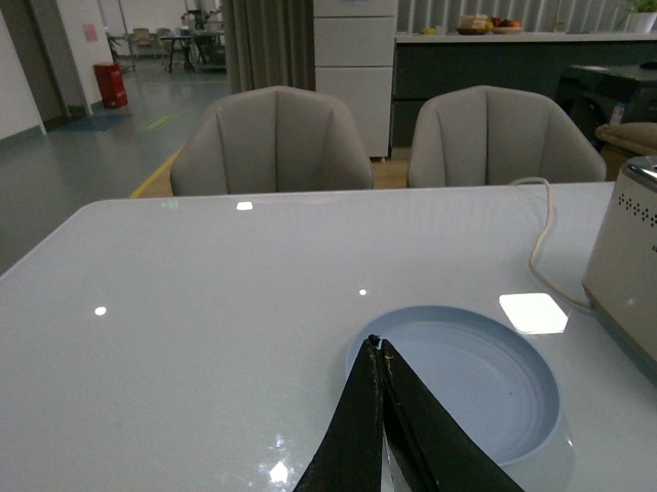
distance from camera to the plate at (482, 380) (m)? 0.410
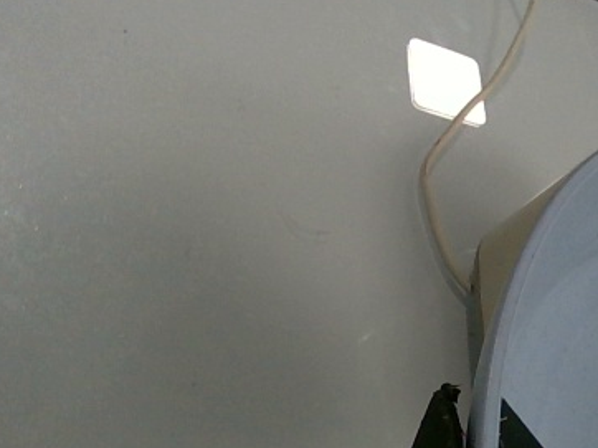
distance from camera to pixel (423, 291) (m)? 0.464
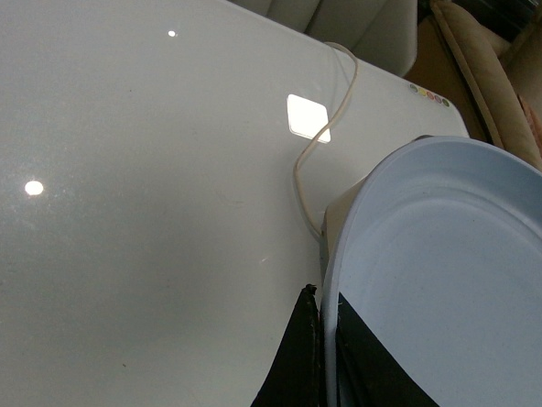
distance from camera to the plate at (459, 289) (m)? 0.143
